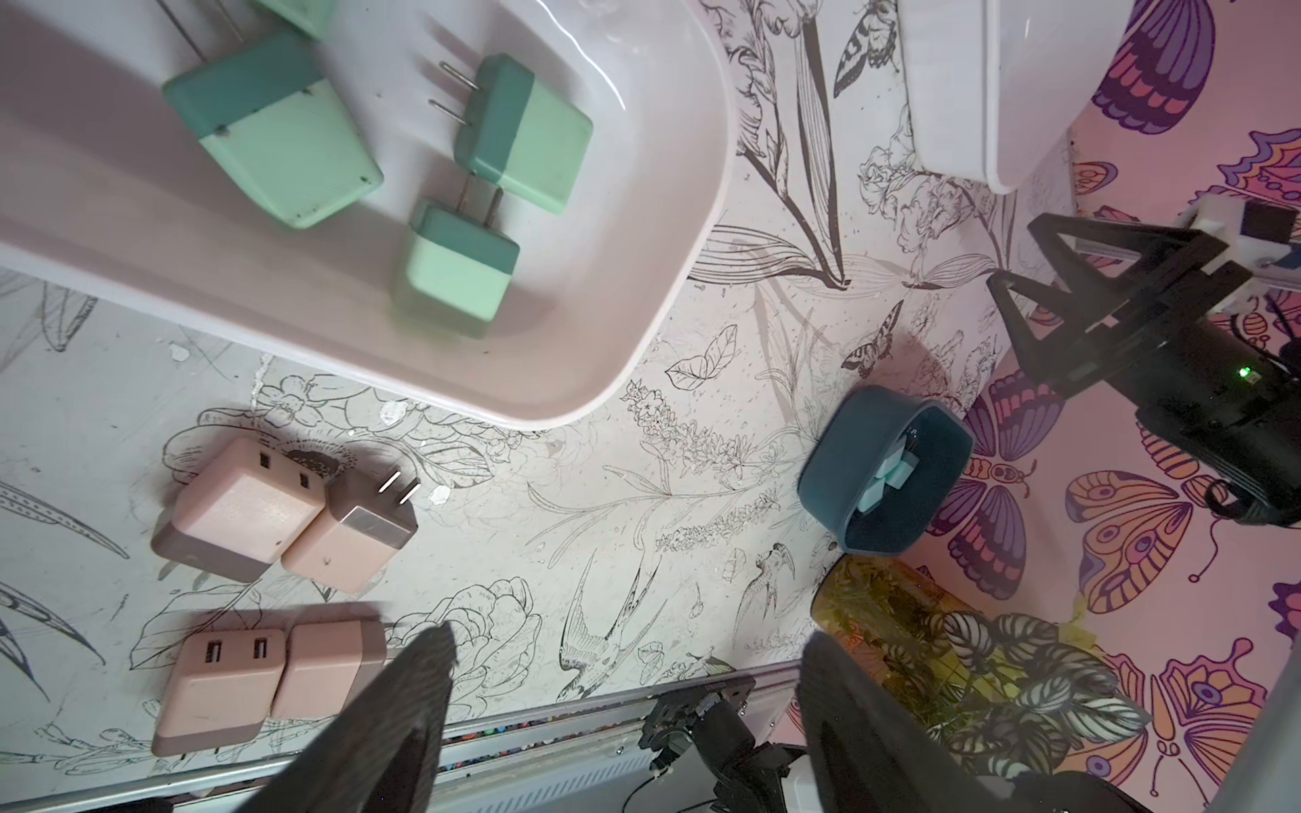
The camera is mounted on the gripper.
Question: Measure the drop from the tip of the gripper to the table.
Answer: About 179 mm.

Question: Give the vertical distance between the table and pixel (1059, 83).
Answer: About 50 mm.

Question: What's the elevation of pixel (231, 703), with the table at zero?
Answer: About 26 mm.

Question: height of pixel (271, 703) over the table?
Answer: About 23 mm.

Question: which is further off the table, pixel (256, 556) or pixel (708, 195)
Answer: Pixel (708, 195).

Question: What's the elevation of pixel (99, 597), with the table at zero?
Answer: About 0 mm.

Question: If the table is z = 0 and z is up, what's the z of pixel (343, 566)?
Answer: About 26 mm.

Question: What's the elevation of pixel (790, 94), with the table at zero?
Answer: About 0 mm.

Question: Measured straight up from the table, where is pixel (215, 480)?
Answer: About 21 mm.

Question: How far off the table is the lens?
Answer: About 228 mm.

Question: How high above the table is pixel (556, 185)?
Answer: About 29 mm.

